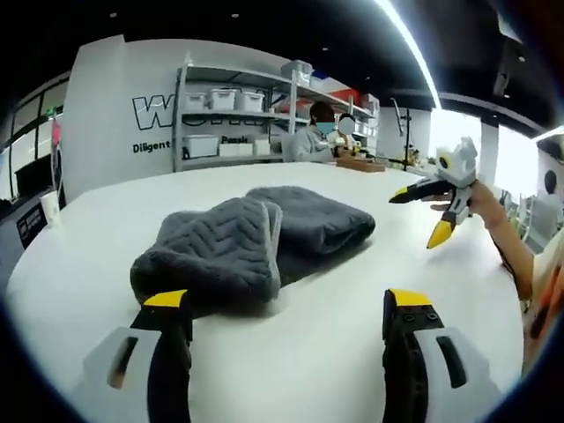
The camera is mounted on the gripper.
The spot at column 179, row 337 is it farther from camera than the spot at column 253, row 129? (Y/N)
Answer:
N
Given the spot at column 231, row 103 and the spot at column 374, row 174, return the one closer to the camera.
Answer:
The spot at column 374, row 174, it seems.
Depth to the spot at column 285, row 299, please. No need to be exact.
Answer:
Approximately 160 mm.
Depth to the spot at column 152, row 248, please. No need to be exact.
Answer:
Depth: 130 mm.
What's the depth to the spot at column 190, row 262? No need to be exact.
Answer:
Around 128 mm.
How far apart are the spot at column 231, row 103 and the spot at column 253, row 129 in real space, point to point? No need to be exact.
Answer:
About 937 mm, straight-line.
